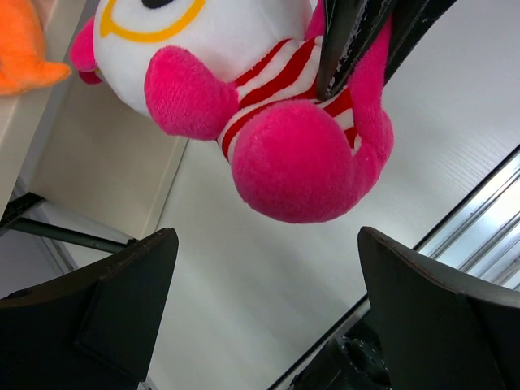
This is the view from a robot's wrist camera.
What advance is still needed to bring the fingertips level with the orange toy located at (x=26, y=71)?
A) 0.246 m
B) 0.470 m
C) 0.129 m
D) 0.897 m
C

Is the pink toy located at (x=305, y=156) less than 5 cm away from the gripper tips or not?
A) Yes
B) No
B

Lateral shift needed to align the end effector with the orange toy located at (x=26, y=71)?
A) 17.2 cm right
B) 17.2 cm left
B

